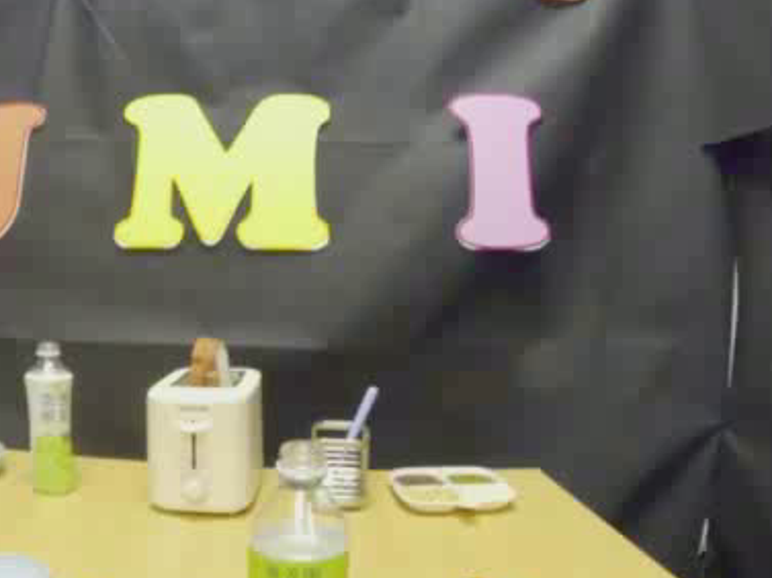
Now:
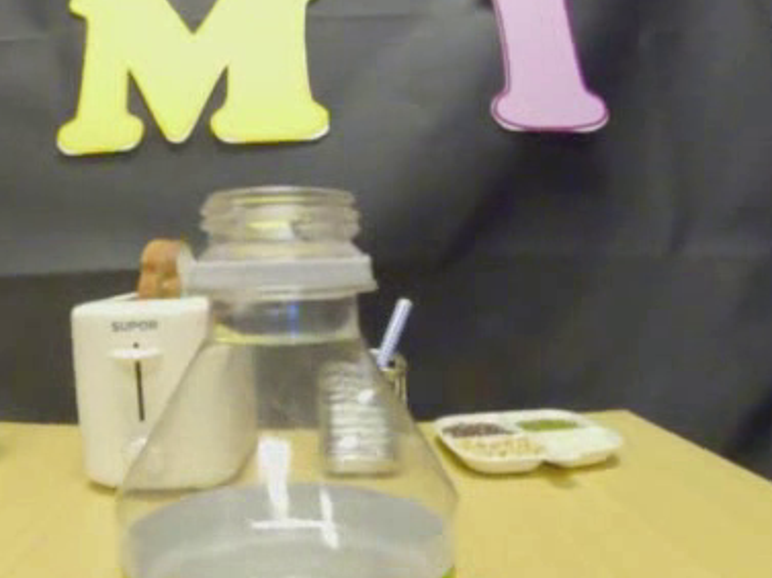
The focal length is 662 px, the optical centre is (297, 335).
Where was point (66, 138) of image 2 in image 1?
[121, 233]
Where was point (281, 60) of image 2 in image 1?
[295, 180]
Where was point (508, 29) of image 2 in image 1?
[477, 162]
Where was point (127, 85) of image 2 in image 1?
[171, 192]
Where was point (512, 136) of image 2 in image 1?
[472, 253]
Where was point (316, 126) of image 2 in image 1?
[319, 238]
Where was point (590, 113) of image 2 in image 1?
[536, 235]
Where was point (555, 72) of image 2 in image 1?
[511, 200]
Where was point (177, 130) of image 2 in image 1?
[210, 234]
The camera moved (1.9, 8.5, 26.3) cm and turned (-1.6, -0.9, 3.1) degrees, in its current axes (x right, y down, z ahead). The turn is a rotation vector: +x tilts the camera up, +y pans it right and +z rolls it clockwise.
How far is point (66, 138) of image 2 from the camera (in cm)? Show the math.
In image 1: (121, 233)
Lens distortion: too large to triangulate
Estimated depth ≈ 77.6 cm
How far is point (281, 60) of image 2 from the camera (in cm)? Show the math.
In image 1: (295, 180)
Lens distortion: too large to triangulate
Estimated depth ≈ 77.3 cm
